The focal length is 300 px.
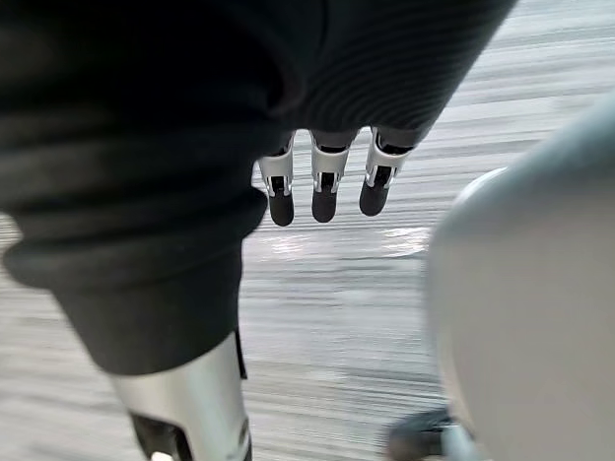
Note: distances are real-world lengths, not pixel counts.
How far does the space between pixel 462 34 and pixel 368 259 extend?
0.52 meters

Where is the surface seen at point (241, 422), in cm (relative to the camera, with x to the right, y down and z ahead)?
(-1.7, 5.0, 7.6)

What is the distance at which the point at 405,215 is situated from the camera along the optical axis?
0.56 metres

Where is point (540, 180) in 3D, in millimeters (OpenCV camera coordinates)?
(133, -28, 173)

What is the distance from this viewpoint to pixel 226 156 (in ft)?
0.17

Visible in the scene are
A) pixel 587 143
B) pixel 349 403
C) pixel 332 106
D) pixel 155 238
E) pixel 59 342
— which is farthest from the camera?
pixel 59 342

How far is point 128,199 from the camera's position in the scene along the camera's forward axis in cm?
4.5

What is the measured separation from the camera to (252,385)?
1.862 feet

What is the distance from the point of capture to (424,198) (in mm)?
560

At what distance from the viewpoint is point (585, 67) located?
54.6cm

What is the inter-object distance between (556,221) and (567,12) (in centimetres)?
68.5

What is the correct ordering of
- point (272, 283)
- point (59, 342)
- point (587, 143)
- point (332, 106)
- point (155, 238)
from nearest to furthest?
1. point (155, 238)
2. point (332, 106)
3. point (587, 143)
4. point (272, 283)
5. point (59, 342)

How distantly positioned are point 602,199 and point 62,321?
3.254 feet

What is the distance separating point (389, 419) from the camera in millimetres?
497

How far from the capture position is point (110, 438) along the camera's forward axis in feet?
2.06

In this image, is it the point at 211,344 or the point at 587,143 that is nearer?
the point at 211,344

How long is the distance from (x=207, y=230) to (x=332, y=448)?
60.0 centimetres

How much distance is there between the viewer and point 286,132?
2.72 inches

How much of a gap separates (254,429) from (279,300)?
0.808 ft

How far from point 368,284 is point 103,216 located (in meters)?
0.54

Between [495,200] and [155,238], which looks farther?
[495,200]

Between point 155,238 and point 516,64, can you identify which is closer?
point 155,238

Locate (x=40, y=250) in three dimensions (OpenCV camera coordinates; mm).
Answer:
(-41, 3, 45)
